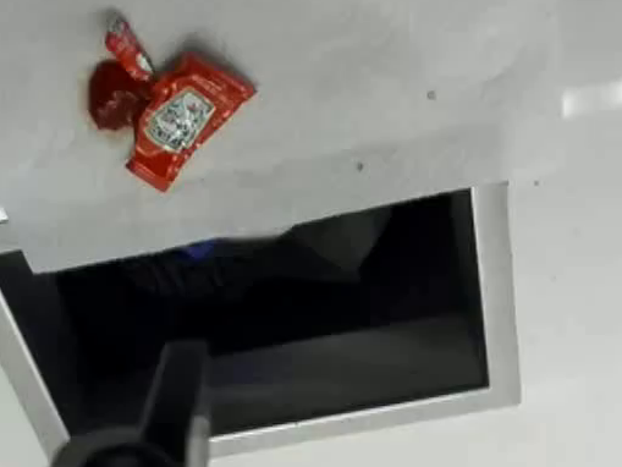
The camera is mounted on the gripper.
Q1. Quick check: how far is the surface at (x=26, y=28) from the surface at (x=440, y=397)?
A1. 31.1 cm

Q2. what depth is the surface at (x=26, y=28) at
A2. 40.1 cm

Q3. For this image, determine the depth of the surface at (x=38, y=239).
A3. 45.8 cm

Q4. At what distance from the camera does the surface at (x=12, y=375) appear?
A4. 50.3 cm

